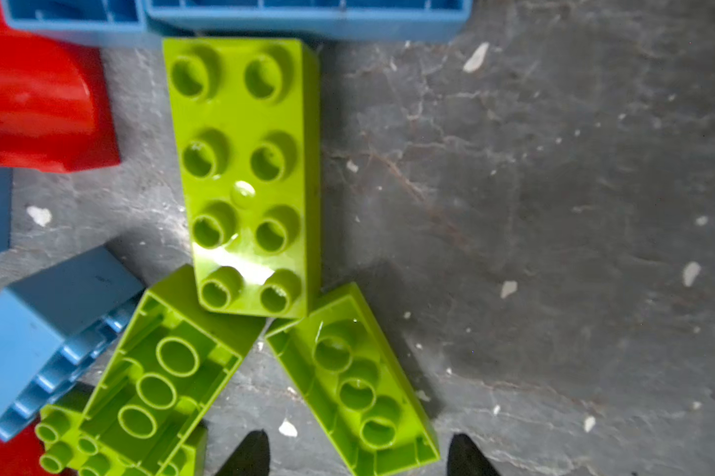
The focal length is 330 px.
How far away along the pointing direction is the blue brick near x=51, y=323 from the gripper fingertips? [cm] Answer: Ignoring sideways offset, the blue brick near x=51, y=323 is ahead of the fingertips along the approach axis by 1.1 cm.
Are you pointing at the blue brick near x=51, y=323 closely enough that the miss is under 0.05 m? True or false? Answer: False.
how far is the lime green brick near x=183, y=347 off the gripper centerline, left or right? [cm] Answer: In the left-right direction, the lime green brick near x=183, y=347 is displaced from the claw by 5.3 cm left.
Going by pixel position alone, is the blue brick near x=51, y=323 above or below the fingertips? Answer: In the shot, the blue brick near x=51, y=323 is above the fingertips.
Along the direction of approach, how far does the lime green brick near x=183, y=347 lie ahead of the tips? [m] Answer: Along where the gripper points, the separation between its tips and the lime green brick near x=183, y=347 is 0.019 m.
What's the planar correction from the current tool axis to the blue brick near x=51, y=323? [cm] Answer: The sideways and vertical offset from the gripper's axis to the blue brick near x=51, y=323 is 8.1 cm left and 3.3 cm up.
